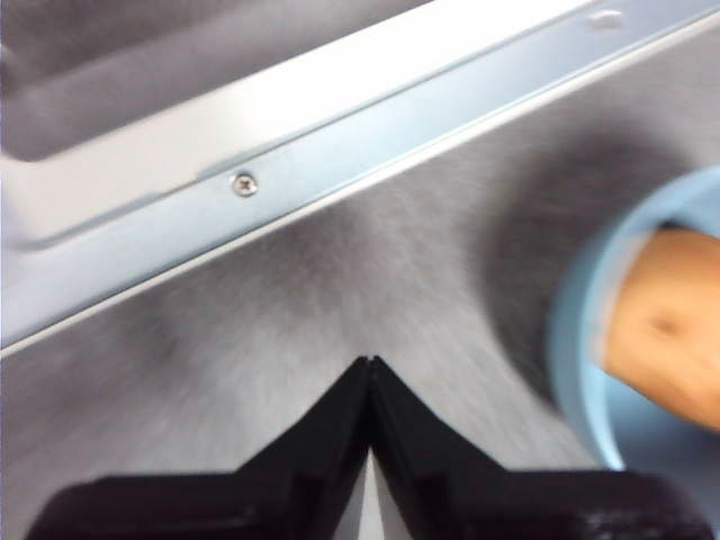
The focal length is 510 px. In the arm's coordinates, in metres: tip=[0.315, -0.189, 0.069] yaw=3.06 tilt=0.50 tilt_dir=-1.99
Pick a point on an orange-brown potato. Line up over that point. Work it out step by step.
Orange-brown potato: at (664, 338)
Where the gripper would land: (340, 370)
Error right in the image: about 0.097 m
Error up in the image: about 0.011 m
Image right, in the arm's axes = (cos(yaw), sin(yaw)) = (cos(3.06), sin(3.06)) = (-0.997, 0.082)
Image up, in the arm's axes = (-sin(yaw), cos(yaw)) = (-0.082, -0.997)
Move = error right * image right + error up * image up = 0.097 * (-0.997, 0.082) + 0.011 * (-0.082, -0.997) = (-0.098, -0.003) m
Target = tip + move = (0.315, -0.189) + (-0.098, -0.003) = (0.217, -0.192) m
Distance to move = sqrt((-0.098)^2 + (-0.003)^2) = 0.098 m
Lined up already (within 0.02 m)? 0.098 >= 0.02, so no
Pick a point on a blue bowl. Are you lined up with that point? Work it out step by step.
Blue bowl: at (628, 432)
Where the gripper would land: (340, 370)
Error right in the image: about 0.114 m
Error up in the image: about -0.027 m
Image right, in the arm's axes = (cos(yaw), sin(yaw)) = (cos(3.06), sin(3.06)) = (-0.997, 0.082)
Image up, in the arm's axes = (-sin(yaw), cos(yaw)) = (-0.082, -0.997)
Move = error right * image right + error up * image up = 0.114 * (-0.997, 0.082) + (-0.027) * (-0.082, -0.997) = (-0.111, 0.036) m
Target = tip + move = (0.315, -0.189) + (-0.111, 0.036) = (0.204, -0.153) m
Distance to move = sqrt((-0.111)^2 + 0.036^2) = 0.117 m
Lined up (within 0.02 m)? 0.117 >= 0.02, so no
